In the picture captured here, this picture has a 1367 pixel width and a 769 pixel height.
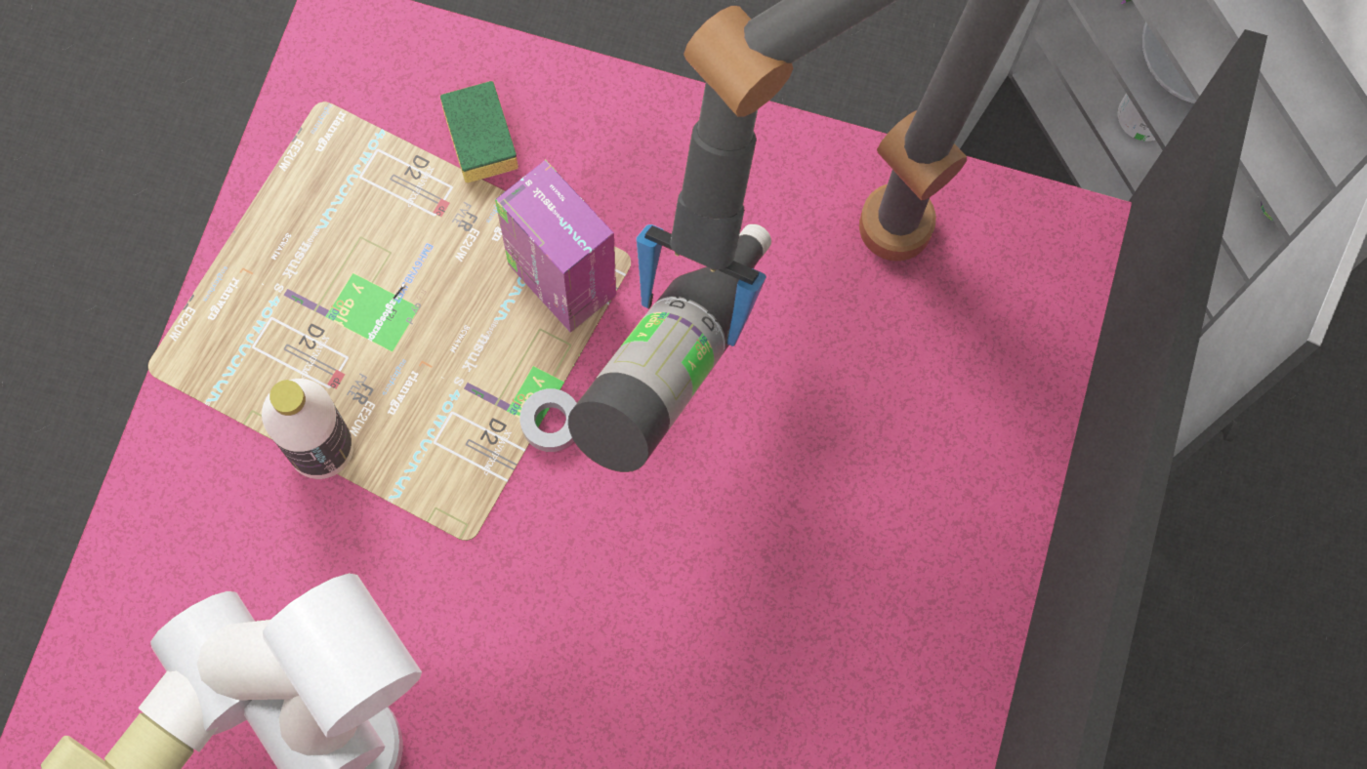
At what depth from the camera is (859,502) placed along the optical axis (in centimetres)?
178.8

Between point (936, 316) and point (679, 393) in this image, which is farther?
point (936, 316)

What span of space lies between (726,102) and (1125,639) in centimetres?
51.5

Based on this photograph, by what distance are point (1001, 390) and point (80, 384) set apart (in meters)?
1.434

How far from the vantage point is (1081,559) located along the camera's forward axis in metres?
1.584

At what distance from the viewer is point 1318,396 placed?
2.654 m

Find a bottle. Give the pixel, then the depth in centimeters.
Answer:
(661, 364), 152.2 centimeters

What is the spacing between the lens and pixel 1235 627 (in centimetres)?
255.4

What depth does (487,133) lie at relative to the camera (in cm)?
185.0

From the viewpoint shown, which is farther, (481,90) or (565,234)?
(481,90)

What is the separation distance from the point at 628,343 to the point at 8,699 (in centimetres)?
137.1

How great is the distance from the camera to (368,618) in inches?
53.43

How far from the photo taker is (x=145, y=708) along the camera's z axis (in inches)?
59.91

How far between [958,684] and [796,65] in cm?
131.2

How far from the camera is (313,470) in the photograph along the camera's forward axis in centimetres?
174.7

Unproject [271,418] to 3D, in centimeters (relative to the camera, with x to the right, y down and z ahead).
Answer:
(-37.5, 3.1, 164.5)

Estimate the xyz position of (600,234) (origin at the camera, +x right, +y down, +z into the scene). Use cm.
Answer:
(-7.7, -13.9, 167.4)
